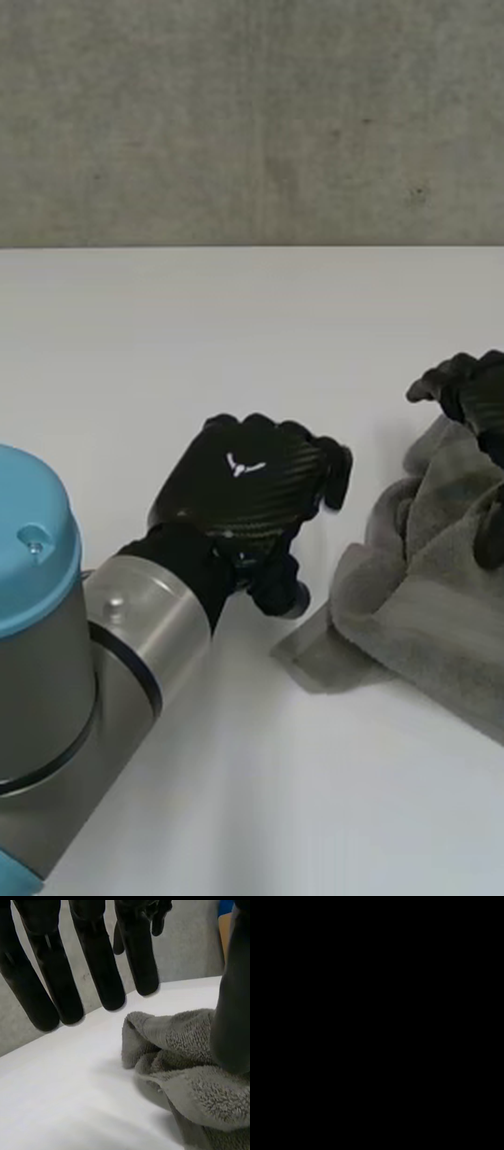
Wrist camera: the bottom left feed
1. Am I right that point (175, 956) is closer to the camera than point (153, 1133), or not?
no
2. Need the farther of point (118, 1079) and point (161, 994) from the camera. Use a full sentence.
Between point (118, 1079) and point (161, 994), the one lying at greater depth is point (161, 994).
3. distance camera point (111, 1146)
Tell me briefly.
The camera's distance to point (111, 1146) comes out to 23.4 cm.
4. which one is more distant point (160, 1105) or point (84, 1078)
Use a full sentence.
As for point (160, 1105) and point (84, 1078), the farther away is point (84, 1078).
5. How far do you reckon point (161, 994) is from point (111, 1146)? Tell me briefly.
Point (161, 994) and point (111, 1146) are 60.5 cm apart.
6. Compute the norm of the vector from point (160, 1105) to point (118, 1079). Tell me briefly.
The distance of point (160, 1105) from point (118, 1079) is about 9.7 cm.
